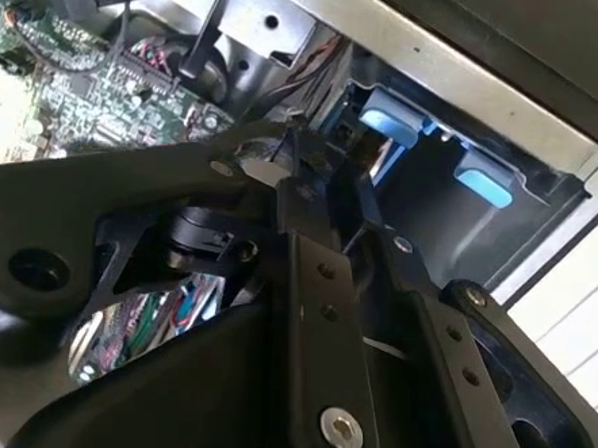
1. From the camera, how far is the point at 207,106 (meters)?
0.289
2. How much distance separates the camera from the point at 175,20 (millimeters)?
276
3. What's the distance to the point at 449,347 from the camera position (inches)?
3.4
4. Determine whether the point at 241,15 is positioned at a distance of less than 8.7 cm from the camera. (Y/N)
N
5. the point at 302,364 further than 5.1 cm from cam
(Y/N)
Y
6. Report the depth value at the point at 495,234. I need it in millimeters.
177
